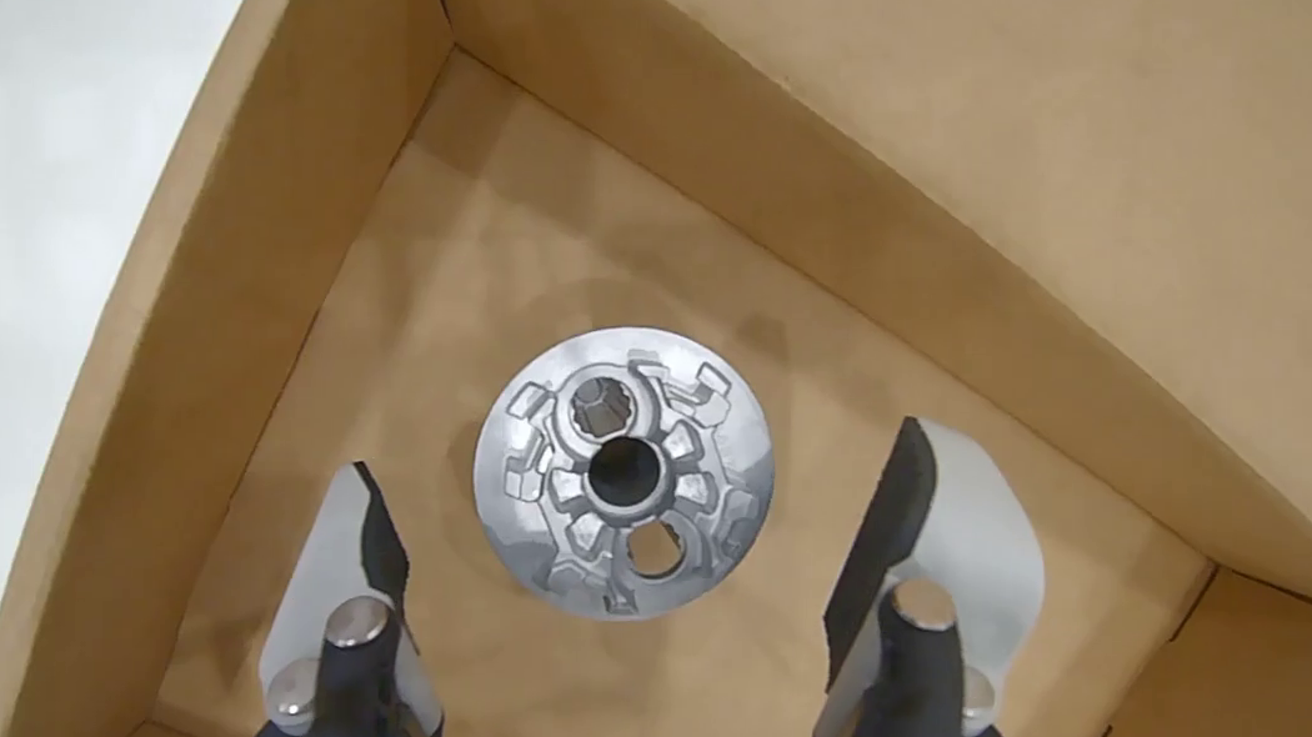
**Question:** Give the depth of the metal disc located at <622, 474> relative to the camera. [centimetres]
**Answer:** Approximately 11.2 centimetres

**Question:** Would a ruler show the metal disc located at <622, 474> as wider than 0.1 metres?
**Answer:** No

